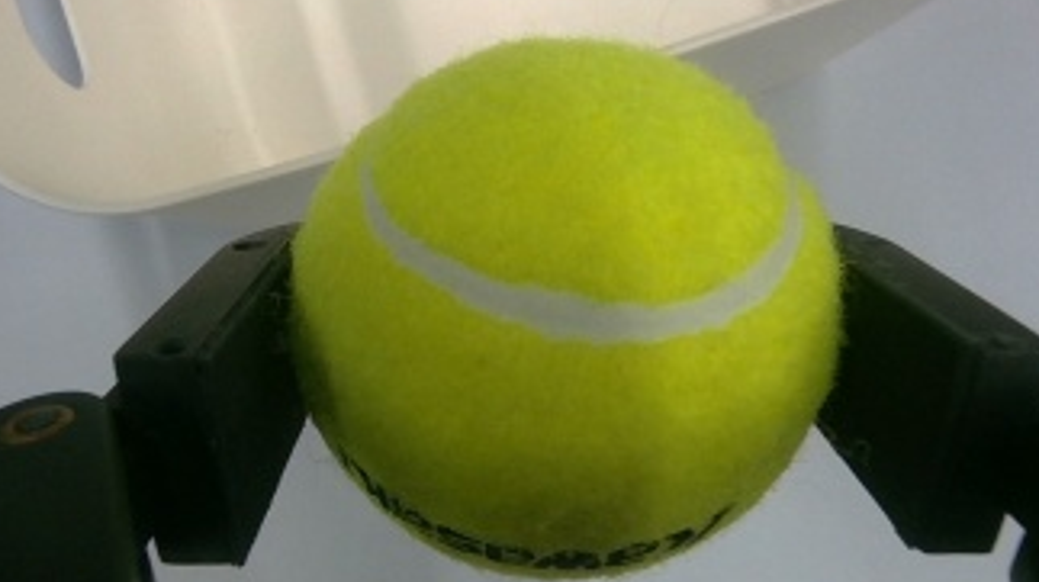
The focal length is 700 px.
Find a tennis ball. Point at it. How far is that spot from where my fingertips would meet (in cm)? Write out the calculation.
Where the fingertips would meet: pixel (556, 323), depth ≈ 11.2 cm
Tennis ball: pixel (564, 323), depth ≈ 6.7 cm
Forward = object depth - fingertip depth = 6.7 - 11.2 = -4.5 cm
Right of the fingertips ≈ -0.3 cm
Down from the fingertips ≈ -0.3 cm
Total distance = sqrt(forward^2 + right^2 + down^2) = sqrt((-4.5)^2 + (-0.3)^2 + (-0.3)^2) = 4.5 cm
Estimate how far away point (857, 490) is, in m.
0.280
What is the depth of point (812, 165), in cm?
28.1
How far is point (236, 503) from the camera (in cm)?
7.6
